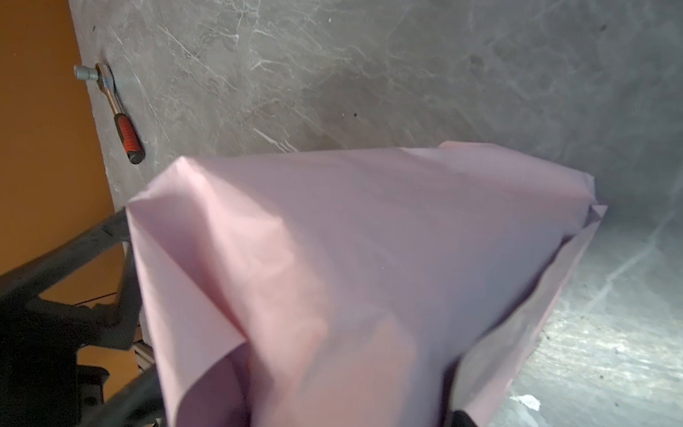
Pixel <658, 335> and pixel <109, 35> differ in depth, and the closer of them is pixel <658, 335>.
In this image, the depth of pixel <658, 339> is roughly 124 millimetres.
Between pixel <147, 42> and pixel <394, 9>, the nearer to the camera turns out to be pixel <394, 9>.
The scene depth at pixel <630, 110> is 123 millimetres.
The distance from pixel <147, 42> to pixel <658, 335> is 479 millimetres.
